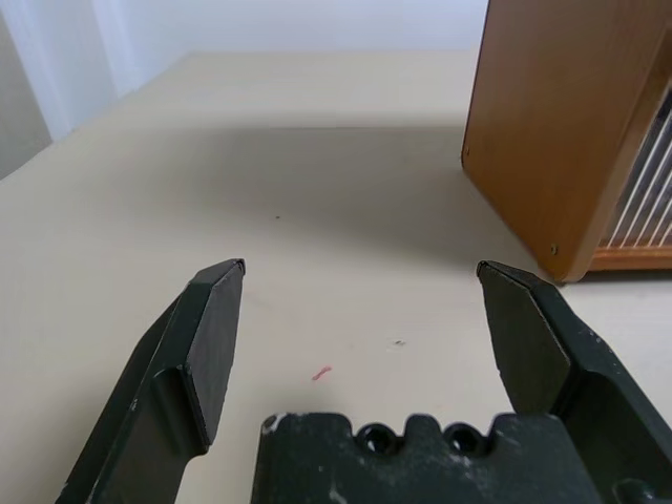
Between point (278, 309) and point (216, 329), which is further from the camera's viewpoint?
point (278, 309)

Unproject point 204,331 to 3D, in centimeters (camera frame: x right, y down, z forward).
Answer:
(-2.4, 1.4, 7.6)

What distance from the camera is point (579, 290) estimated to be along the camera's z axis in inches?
7.84

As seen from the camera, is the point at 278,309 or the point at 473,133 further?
the point at 473,133

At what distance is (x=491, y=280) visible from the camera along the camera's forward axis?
0.102 m

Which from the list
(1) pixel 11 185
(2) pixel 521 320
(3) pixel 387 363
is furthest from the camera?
(1) pixel 11 185

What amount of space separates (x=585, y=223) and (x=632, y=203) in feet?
0.076

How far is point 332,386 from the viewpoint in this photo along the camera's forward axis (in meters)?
0.147

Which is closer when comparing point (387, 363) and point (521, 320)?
point (521, 320)

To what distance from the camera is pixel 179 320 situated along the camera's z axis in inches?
2.93

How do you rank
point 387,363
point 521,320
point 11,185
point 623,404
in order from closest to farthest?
point 623,404
point 521,320
point 387,363
point 11,185

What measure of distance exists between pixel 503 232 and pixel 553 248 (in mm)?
27

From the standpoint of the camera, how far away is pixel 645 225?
0.198 m

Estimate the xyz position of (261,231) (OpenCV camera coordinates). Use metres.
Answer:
(-0.044, -0.013, 0.243)

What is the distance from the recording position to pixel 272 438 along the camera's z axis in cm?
5.9

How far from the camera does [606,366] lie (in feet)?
0.218

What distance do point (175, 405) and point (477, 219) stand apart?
0.211 metres

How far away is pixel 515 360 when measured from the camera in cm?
8.7

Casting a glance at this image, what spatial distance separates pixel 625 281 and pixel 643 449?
17.4 centimetres

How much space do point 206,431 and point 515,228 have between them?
0.226 meters

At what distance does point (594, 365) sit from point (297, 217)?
20.6 cm

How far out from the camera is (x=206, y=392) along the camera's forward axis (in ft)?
0.244

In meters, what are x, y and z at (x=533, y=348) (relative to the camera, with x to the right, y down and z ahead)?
(0.038, 0.018, 0.080)
